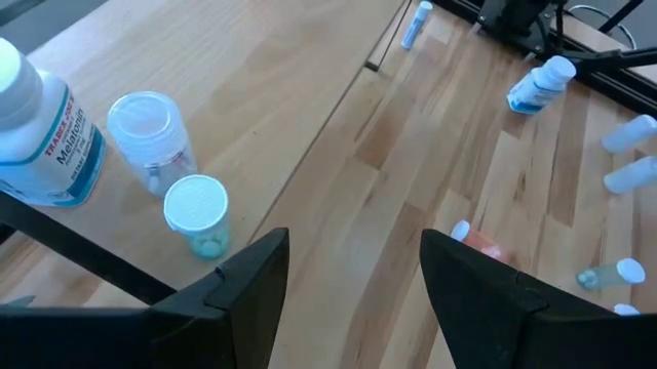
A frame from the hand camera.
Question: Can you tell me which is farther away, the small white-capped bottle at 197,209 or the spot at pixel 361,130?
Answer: the spot at pixel 361,130

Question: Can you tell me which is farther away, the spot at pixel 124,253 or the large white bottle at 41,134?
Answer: the spot at pixel 124,253

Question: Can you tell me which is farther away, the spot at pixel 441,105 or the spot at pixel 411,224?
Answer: the spot at pixel 441,105

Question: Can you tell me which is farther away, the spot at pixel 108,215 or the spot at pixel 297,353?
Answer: the spot at pixel 297,353

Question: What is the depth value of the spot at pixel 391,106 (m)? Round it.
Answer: 0.47 m

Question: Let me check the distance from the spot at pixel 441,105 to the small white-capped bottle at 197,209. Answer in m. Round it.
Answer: 0.43 m

